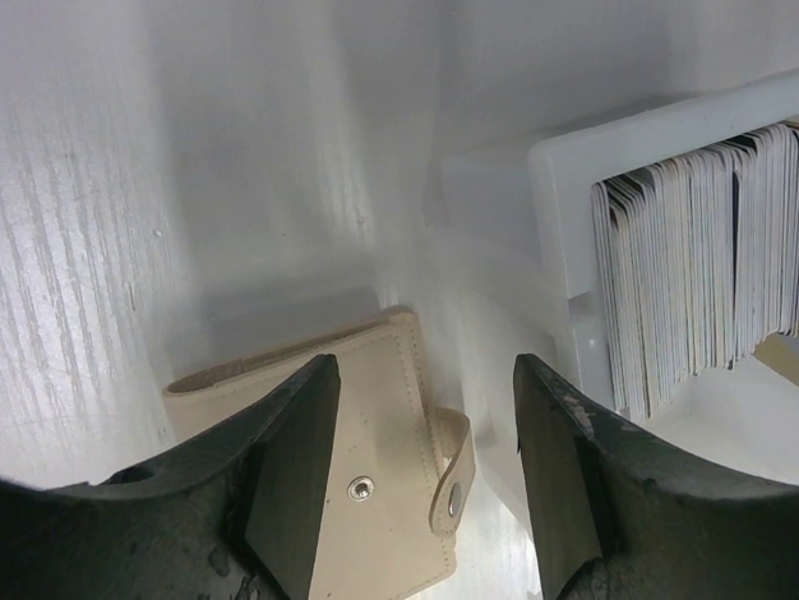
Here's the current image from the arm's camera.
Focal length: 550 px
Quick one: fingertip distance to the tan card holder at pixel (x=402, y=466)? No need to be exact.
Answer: The distance from the fingertips to the tan card holder at pixel (x=402, y=466) is 5 cm.
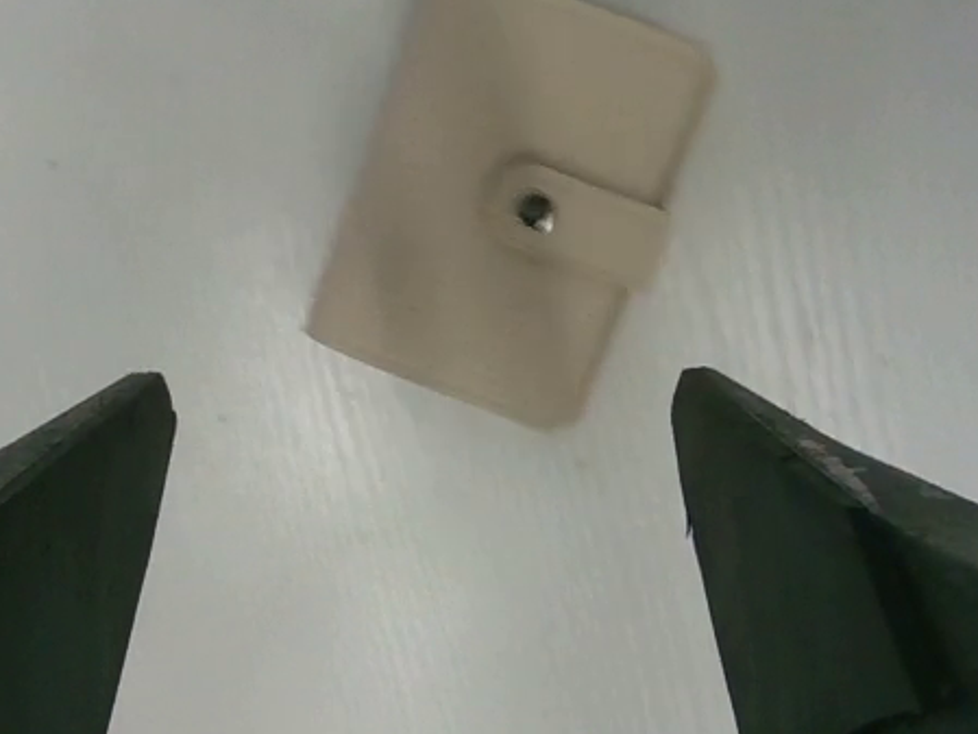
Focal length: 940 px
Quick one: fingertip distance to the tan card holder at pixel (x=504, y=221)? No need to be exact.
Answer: The distance from the fingertips to the tan card holder at pixel (x=504, y=221) is 10 cm.
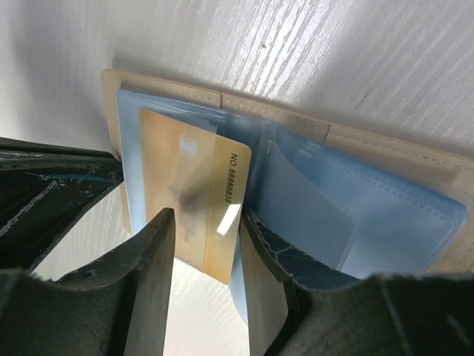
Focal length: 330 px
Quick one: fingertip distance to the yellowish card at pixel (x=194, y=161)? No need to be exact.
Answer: The distance from the fingertips to the yellowish card at pixel (x=194, y=161) is 3 cm.
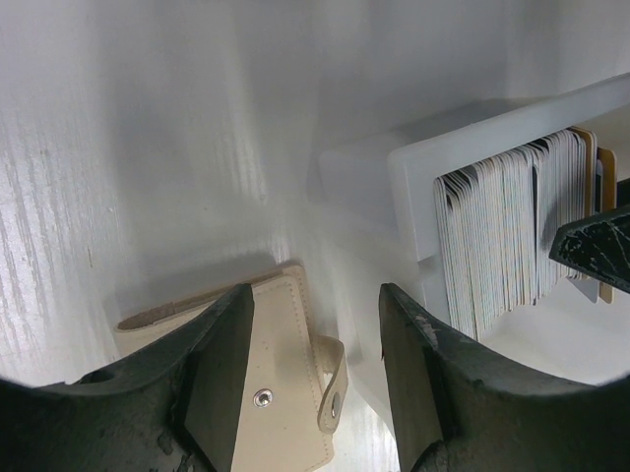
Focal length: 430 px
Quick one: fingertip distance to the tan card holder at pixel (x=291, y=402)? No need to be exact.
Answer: The distance from the fingertips to the tan card holder at pixel (x=291, y=402) is 7 cm.
